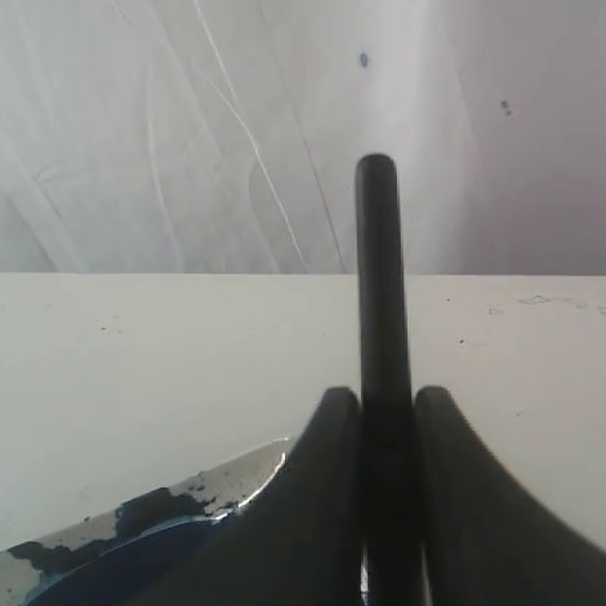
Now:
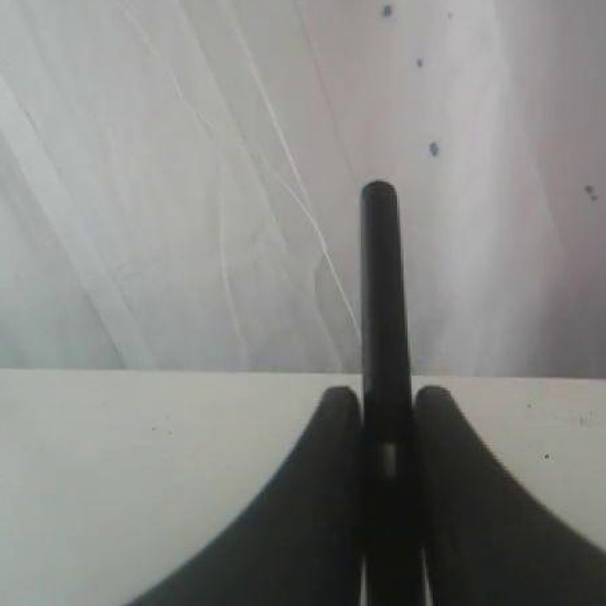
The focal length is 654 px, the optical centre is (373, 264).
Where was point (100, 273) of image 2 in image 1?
[22, 175]
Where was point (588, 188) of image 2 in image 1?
[503, 103]
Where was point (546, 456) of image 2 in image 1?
[461, 341]
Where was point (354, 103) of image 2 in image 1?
[285, 11]
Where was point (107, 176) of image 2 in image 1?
[24, 75]
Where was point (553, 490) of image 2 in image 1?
[466, 368]
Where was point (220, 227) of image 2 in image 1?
[149, 131]
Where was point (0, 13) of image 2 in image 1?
out of view
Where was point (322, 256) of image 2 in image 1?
[255, 161]
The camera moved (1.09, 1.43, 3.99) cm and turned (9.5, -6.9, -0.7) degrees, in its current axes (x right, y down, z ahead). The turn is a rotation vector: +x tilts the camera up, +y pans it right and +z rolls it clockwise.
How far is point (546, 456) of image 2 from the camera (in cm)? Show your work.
In image 1: (461, 341)
Lens distortion: small
Without the rotation = (461, 341) rotated by (-9.5, 6.9, 0.7) degrees = (546, 459)
Parallax in y = 459 - 456 = 3 px, too small to triangulate
Estimated depth ≈ 35.7 cm
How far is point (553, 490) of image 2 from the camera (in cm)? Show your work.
In image 1: (466, 368)
Lens distortion: small
Without the rotation = (466, 368) rotated by (-9.5, 6.9, 0.7) degrees = (552, 489)
Parallax in x = 552 - 553 = -1 px, too small to triangulate
Estimated depth ≈ 33.1 cm
